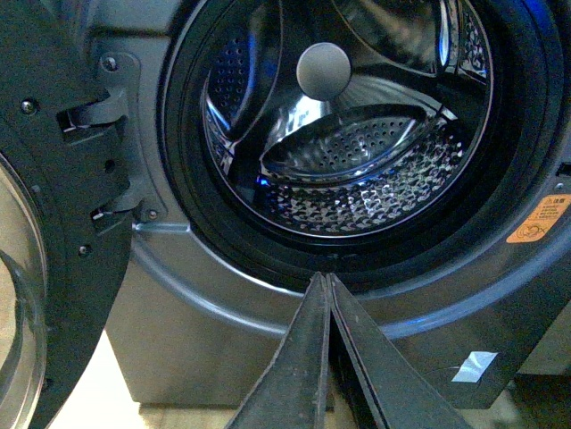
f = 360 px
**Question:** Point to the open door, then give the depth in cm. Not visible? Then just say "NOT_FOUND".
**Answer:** (45, 224), 23.3 cm

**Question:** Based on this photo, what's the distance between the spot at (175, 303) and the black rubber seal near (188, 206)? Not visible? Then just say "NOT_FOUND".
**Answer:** 13.6 cm.

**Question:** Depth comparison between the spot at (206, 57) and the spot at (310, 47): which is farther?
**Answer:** The spot at (310, 47).

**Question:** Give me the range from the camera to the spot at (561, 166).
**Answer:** 31.6 cm.

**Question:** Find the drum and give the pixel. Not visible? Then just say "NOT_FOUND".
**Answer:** (357, 179)

